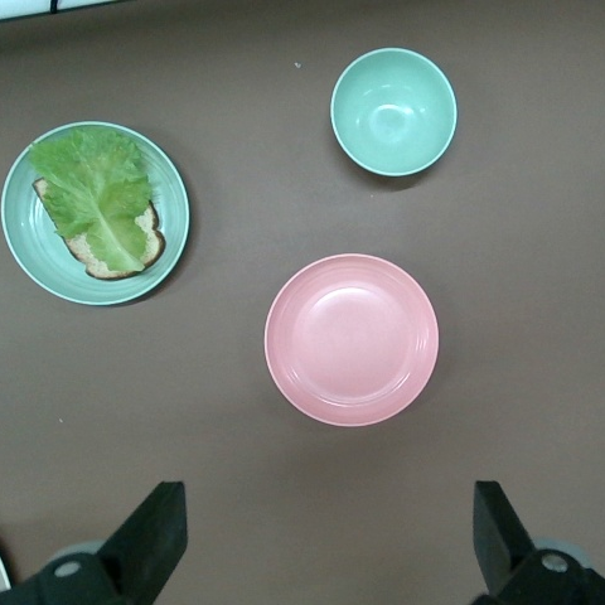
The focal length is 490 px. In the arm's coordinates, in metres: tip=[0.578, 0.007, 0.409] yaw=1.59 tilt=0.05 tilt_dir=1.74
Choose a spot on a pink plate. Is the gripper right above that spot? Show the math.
Pink plate: at (352, 339)
Going straight down, the gripper lands at: (334, 334)
Gap right in the picture: about 0.020 m
Gap up in the picture: about -0.007 m
Picture right, in the arm's axes = (cos(yaw), sin(yaw)) = (cos(1.59), sin(1.59)) = (-0.019, 1.000)
Picture up, in the arm's axes = (-sin(yaw), cos(yaw)) = (-1.000, -0.019)
Move = gap right * picture right + gap up * picture up = 0.020 * (-0.019, 1.000) + (-0.007) * (-1.000, -0.019) = (0.007, 0.020) m
New position = tip + move = (0.578, 0.007) + (0.007, 0.020) = (0.585, 0.027) m
Length of the move = sqrt(0.007^2 + 0.020^2) = 0.021 m
Lined up (within 0.02 m)? 0.021 >= 0.02, so no
